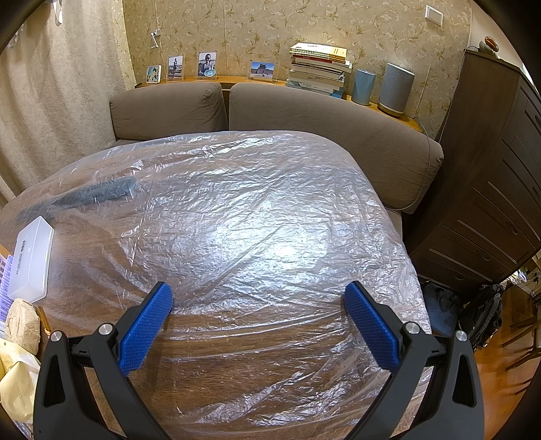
The camera's distance to the spot at (392, 306) comes out to 0.099 meters.
The camera's distance to the spot at (210, 266) comes out to 0.121 meters.
The camera's distance to the spot at (371, 216) comes out to 0.139 meters.
The camera's distance to the spot at (301, 396) comes out to 0.076 meters.
The camera's distance to the spot at (232, 81) comes out to 0.830 meters.
